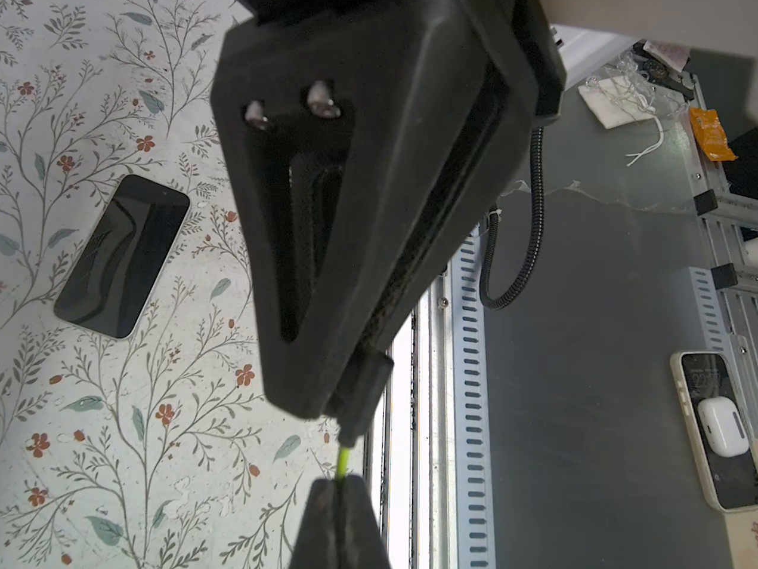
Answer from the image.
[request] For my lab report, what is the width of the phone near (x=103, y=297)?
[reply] 71 millimetres
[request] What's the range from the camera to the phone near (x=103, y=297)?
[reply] 362 millimetres
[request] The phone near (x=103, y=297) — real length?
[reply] 144 millimetres
